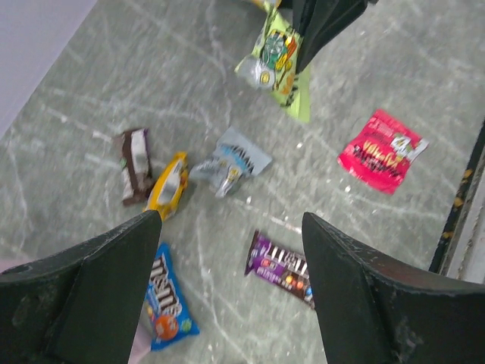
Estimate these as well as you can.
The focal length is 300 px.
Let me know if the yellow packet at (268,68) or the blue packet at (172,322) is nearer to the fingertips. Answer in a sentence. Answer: Of the yellow packet at (268,68) and the blue packet at (172,322), the manipulator's fingertips sit nearer to the yellow packet.
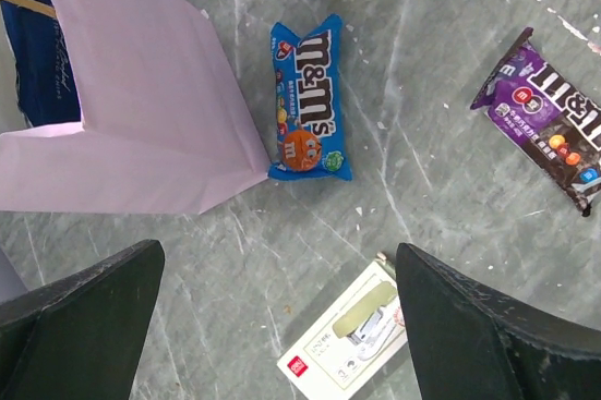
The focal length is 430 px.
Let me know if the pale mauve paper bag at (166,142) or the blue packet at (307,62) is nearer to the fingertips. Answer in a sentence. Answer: Of the pale mauve paper bag and the blue packet at (307,62), the manipulator's fingertips sit nearer to the pale mauve paper bag.
